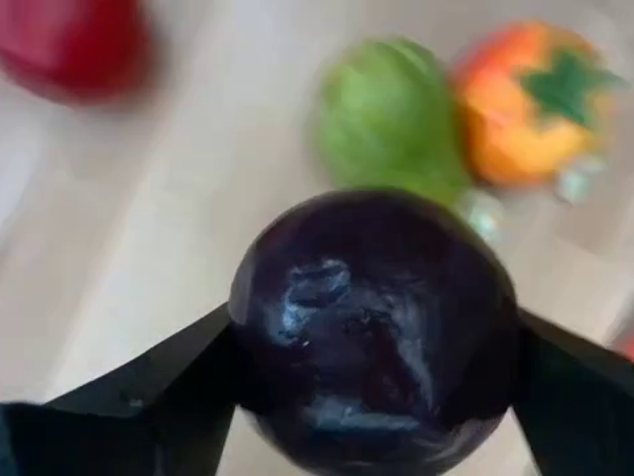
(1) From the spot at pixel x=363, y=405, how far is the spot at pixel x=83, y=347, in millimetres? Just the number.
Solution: 221
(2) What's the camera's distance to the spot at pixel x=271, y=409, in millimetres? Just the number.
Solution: 79
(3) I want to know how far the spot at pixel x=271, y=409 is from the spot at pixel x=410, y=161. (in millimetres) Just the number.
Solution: 150
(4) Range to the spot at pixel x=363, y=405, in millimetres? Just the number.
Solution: 72
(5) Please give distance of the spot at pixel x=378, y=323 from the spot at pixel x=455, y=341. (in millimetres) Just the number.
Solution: 13
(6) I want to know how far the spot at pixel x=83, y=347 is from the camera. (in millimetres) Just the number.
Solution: 241
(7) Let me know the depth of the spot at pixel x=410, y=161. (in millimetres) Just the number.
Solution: 202
